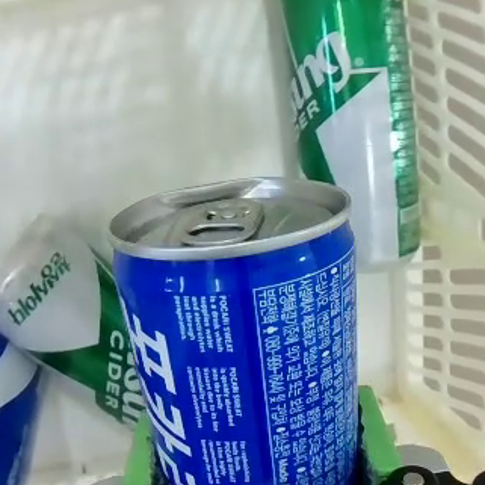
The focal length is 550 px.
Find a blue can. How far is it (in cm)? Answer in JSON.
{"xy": [248, 363], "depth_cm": 10.1}
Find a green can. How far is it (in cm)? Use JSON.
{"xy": [352, 89], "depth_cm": 20.4}
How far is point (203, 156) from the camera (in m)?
0.245
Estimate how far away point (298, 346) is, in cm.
10.3
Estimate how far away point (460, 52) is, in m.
0.186
